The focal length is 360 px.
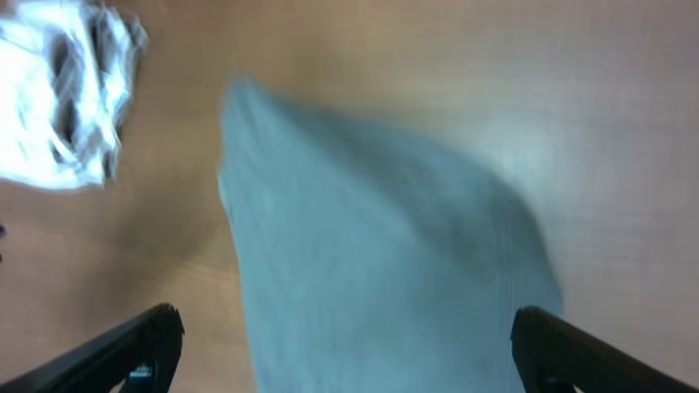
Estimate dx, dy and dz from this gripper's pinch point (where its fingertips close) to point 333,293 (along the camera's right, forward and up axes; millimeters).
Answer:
(-14, 293, -72)

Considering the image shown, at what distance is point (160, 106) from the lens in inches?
19.62

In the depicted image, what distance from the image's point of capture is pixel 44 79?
50.5 centimetres

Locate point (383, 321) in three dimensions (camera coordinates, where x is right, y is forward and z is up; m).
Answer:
(0.039, 0.367, -0.131)

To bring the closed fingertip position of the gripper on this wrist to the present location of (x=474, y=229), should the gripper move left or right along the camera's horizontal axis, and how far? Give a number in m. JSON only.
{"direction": "right", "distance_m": 0.124}

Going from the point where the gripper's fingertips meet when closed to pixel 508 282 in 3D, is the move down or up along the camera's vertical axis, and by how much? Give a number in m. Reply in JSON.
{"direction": "down", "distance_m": 0.046}

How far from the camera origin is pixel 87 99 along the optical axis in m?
0.502

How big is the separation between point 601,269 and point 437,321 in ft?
0.495

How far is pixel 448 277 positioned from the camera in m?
0.348

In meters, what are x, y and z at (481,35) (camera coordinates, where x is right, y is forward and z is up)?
(0.135, 0.352, 0.160)

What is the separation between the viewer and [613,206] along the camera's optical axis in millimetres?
304

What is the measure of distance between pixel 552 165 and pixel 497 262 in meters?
0.102

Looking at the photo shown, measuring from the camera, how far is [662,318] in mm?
287

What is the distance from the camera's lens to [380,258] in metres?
0.372

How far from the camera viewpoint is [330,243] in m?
0.393

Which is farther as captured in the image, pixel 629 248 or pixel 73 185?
pixel 73 185

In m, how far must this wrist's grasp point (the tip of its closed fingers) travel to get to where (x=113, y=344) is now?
0.053

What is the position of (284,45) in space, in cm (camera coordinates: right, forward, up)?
(-7.6, 43.3, 18.4)

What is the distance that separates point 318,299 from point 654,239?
1.035 ft

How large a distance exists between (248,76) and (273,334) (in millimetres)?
317

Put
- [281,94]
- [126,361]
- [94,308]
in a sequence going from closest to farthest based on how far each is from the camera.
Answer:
[126,361] → [281,94] → [94,308]

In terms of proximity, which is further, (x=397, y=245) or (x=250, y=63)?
(x=250, y=63)

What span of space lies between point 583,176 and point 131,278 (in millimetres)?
561

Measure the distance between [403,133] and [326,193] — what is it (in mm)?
107

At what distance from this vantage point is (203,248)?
454 mm

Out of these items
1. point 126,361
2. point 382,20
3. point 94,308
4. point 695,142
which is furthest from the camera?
point 94,308

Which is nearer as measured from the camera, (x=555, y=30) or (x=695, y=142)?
(x=695, y=142)
